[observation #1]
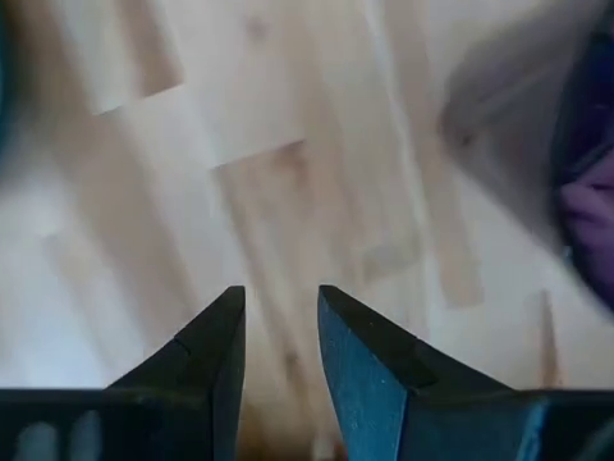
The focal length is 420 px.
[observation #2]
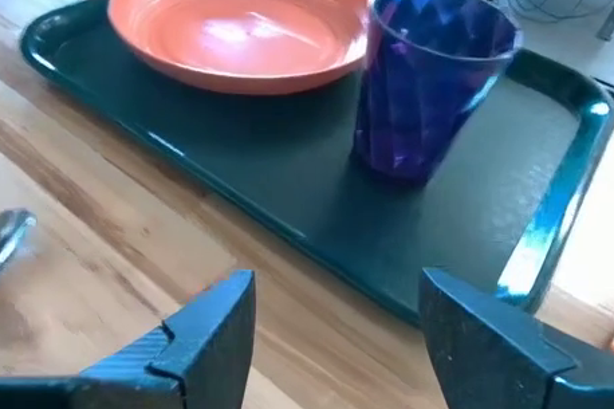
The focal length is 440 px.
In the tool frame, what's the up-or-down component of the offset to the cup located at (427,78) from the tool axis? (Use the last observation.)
That's 4.0cm up, gripper frame.

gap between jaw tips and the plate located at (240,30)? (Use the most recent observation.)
My estimate: 37.7cm.

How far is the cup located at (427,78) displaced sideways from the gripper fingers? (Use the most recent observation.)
Maybe 6.3cm to the right.

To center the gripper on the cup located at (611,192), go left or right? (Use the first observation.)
Right, no doubt.

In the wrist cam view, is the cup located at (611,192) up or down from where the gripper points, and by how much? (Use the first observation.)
Jog 1.4cm up.

